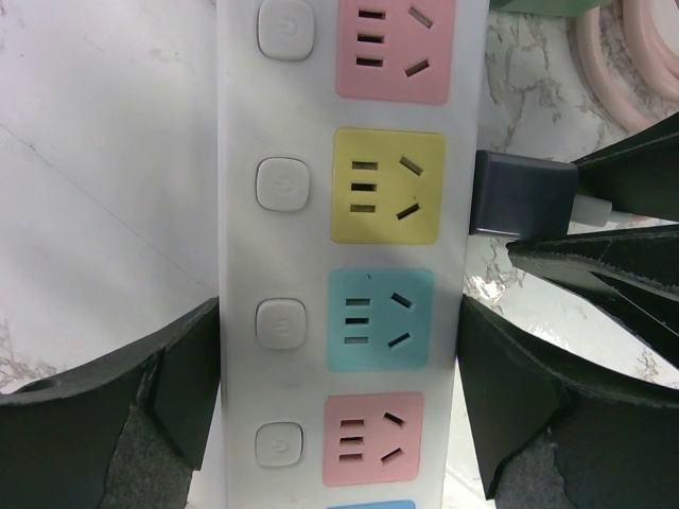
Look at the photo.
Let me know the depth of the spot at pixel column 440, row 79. 12.0 centimetres, roughly.
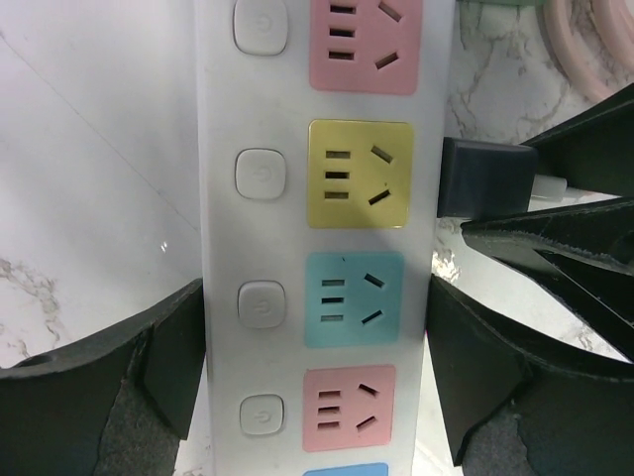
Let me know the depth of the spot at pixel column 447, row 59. 12.0 centimetres, roughly.
